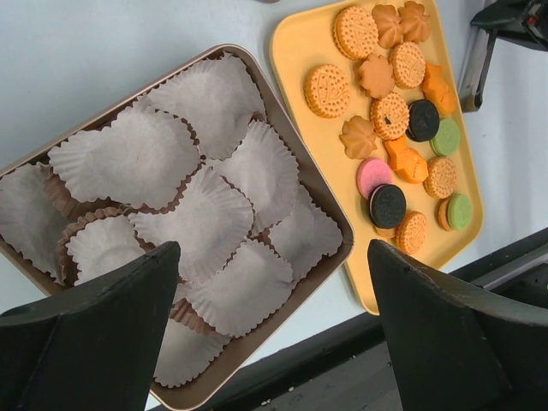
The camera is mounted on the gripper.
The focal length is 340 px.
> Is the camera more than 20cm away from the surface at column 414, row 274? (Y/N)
N
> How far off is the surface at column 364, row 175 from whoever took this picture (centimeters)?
Around 33.5cm.
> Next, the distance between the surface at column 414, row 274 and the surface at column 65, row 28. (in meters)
Around 0.256m, point to point.
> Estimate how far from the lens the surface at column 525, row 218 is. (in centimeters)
50.2cm or so.
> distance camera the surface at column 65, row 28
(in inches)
It's 8.6in away.
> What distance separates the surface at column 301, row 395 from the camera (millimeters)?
I'd estimate 326mm.
